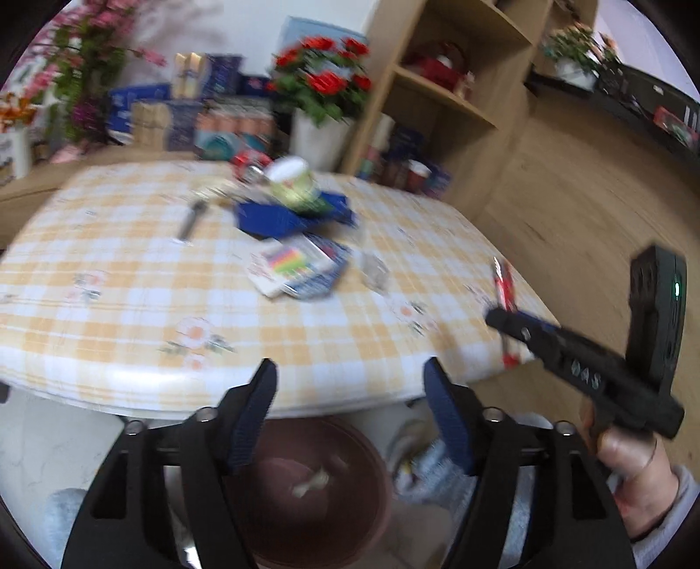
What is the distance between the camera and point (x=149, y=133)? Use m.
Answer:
0.558 meters.
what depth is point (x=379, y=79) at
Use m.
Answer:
0.538 meters.
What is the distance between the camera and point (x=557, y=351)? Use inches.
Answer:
4.5 inches.
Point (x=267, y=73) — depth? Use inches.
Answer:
26.8 inches.
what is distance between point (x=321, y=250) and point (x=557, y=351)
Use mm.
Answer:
303 millimeters.
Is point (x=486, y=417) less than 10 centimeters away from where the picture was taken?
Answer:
Yep.
